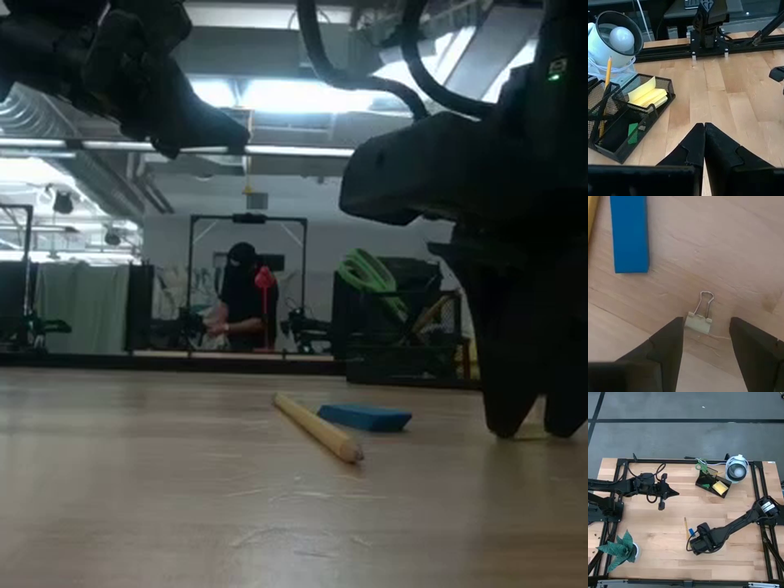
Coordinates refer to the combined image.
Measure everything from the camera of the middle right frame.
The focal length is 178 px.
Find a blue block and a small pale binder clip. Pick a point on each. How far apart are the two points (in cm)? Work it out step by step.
Blue block: pixel (629, 231), depth ≈ 10.2 cm
Small pale binder clip: pixel (699, 322), depth ≈ 10.9 cm
Offset across the image ≈ 6.7 cm
Depth offset = 10.9 - 10.2 = 0.7 cm
Distance = √(offset across the image² + depth offset²) = √(6.7² + 0.7²) = 6.7 cm
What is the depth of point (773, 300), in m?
0.107
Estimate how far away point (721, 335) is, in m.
0.111
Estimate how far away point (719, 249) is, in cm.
10.6
